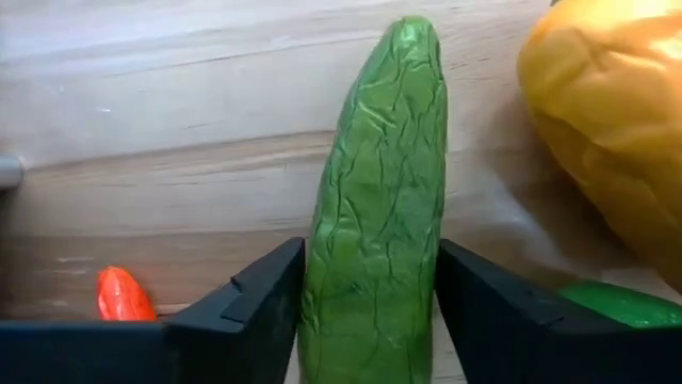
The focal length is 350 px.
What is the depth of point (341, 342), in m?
0.09
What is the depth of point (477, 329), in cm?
7.7
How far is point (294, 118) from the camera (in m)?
0.12
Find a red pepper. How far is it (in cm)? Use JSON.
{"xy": [124, 302], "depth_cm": 11.2}
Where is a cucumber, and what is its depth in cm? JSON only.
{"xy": [373, 245], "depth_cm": 8.6}
